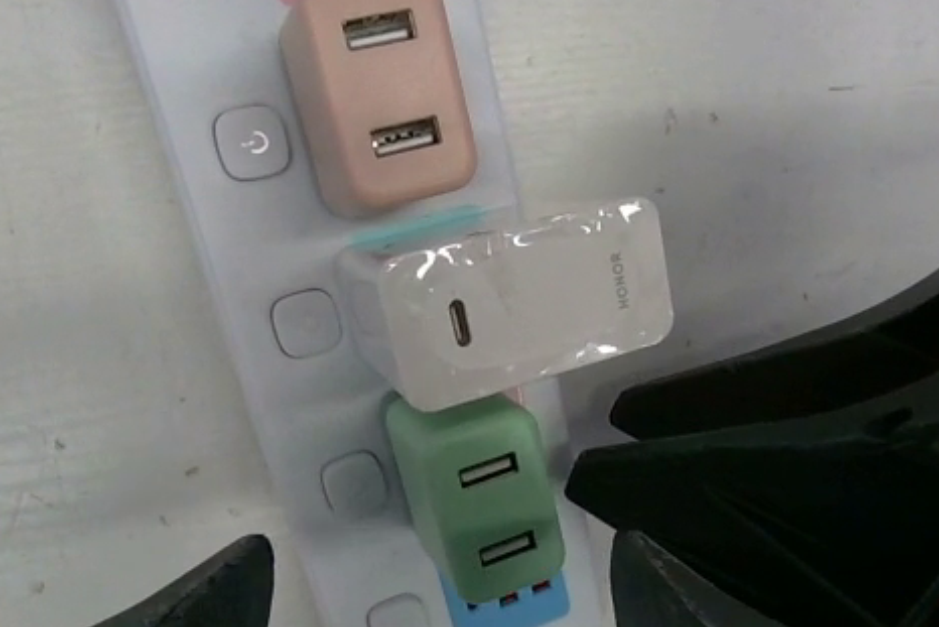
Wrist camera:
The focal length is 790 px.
Which is nearer to bumping into the top border of the picture: the tan adapter at 377,89 or the green adapter at 478,500?
A: the green adapter
B: the tan adapter
B
If pixels are streamed from the bottom row upward, does the green adapter at 478,500 arrive before the tan adapter at 377,89?
A: yes
B: no
A
